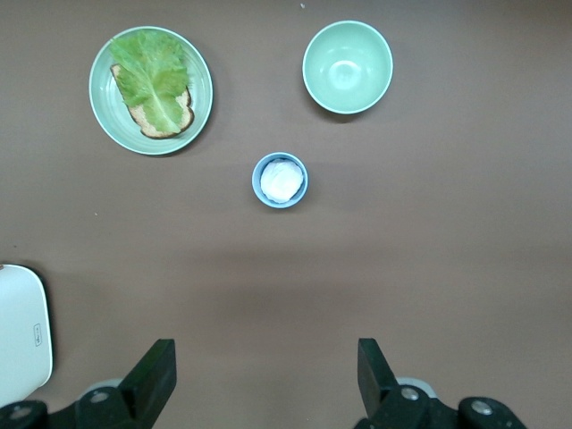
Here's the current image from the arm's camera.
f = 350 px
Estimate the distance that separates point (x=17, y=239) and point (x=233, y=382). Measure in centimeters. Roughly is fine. Roughly 47 cm.
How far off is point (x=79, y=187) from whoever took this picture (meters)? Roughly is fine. Roughly 0.60 m.
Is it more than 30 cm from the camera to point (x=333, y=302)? yes
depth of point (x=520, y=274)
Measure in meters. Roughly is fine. Approximately 0.61 m.
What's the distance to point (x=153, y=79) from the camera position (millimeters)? 536 mm or so.
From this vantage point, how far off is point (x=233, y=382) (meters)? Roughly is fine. Point (x=233, y=382) sits about 0.64 m away.
